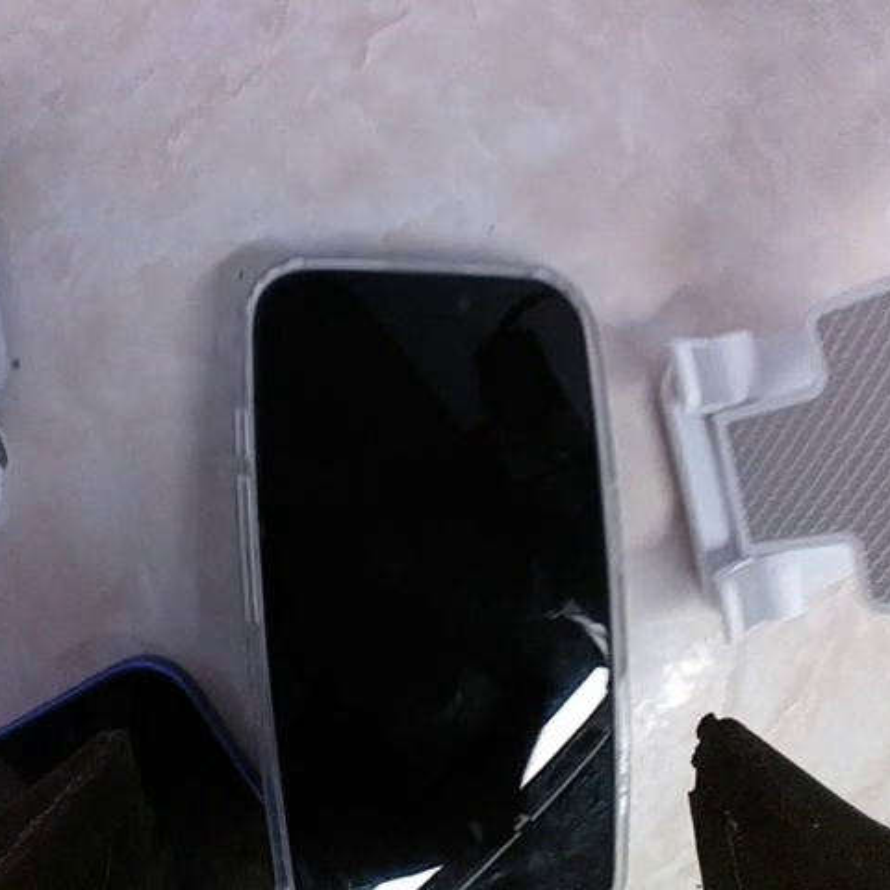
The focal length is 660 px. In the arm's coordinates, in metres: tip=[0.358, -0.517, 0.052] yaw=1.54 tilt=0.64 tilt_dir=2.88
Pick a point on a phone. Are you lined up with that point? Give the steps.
Phone: at (434, 592)
Going straight down, the gripper lands at: (397, 735)
Gap right in the image ≈ 0.007 m
Gap up in the image ≈ 0.027 m
Image right, in the arm's axes = (cos(yaw), sin(yaw)) = (cos(1.54), sin(1.54)) = (0.031, 1.000)
Image up, in the arm's axes = (-sin(yaw), cos(yaw)) = (-1.000, 0.031)
Move = gap right · image right + gap up · image up = 0.007 · (0.031, 1.000) + 0.027 · (-1.000, 0.031) = (-0.027, 0.008) m
Goal = tip + move = (0.358, -0.517) + (-0.027, 0.008) = (0.331, -0.509) m
Distance to move = √((-0.027)² + 0.008²) = 0.028 m
Lined up (within 0.02 m)? 0.028 ≥ 0.02, so no
